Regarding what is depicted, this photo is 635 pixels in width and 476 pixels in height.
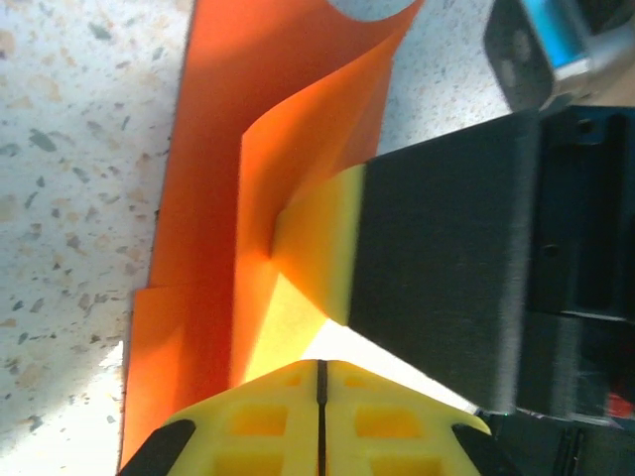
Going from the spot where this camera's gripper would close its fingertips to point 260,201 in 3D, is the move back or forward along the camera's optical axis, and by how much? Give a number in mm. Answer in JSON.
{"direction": "forward", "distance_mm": 18}

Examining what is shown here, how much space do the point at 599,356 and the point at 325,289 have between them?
5.9 centimetres

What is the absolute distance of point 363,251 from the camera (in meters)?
0.083

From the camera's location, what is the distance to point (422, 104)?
19.3 cm

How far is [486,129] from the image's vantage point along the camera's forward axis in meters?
0.067

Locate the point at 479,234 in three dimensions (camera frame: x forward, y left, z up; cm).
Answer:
(6.8, -2.9, 0.1)

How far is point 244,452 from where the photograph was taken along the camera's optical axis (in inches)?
2.26

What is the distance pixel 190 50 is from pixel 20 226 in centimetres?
5.7

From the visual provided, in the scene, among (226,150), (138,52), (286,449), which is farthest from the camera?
(226,150)

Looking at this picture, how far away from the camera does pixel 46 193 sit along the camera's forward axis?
7.9cm

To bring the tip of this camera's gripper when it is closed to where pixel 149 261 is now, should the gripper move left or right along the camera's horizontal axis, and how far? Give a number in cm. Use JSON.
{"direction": "left", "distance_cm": 4.4}

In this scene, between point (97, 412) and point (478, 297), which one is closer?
point (478, 297)

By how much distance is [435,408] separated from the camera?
0.068m

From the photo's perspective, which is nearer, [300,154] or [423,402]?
[423,402]

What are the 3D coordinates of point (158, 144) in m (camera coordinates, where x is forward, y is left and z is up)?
(0.095, 0.039, 0.023)

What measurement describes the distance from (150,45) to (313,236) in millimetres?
59

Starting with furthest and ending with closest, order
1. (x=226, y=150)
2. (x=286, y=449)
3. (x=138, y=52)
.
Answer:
(x=226, y=150)
(x=138, y=52)
(x=286, y=449)

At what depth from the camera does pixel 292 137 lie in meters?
0.118

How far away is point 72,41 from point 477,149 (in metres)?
0.083

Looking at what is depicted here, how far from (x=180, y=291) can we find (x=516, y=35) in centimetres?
12.7

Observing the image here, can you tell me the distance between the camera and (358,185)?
0.280 ft

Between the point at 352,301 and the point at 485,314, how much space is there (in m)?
0.028

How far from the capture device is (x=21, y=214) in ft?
0.251

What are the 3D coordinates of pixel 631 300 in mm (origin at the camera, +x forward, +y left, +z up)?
(69, -57, -12)

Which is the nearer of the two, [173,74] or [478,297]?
[478,297]

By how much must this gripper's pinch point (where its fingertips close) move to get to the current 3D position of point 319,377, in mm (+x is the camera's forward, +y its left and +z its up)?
(-14, 1, 6)

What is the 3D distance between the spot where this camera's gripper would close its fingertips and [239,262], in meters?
0.039
